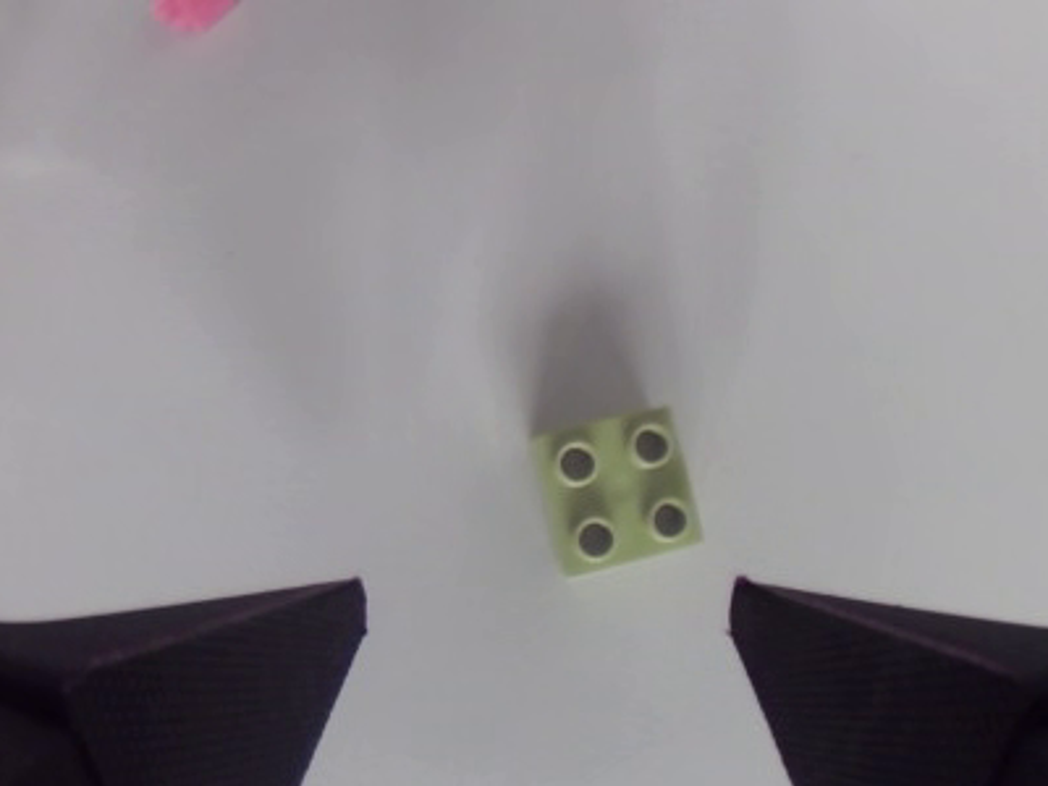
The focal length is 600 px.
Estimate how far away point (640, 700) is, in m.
0.141
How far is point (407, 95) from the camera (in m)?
0.154
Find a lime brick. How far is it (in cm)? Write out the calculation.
Pixel: (619, 493)
Endpoints: (545, 508), (687, 472)
Size in pixels = √((687 − 545)² + (508 − 472)²) = 146 px
Real size ≈ 3.2 cm
Depth = focal length × real size ÷ size in pixels = 600 × 3.2 ÷ 146 = 13.2 cm
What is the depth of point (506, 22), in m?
0.159
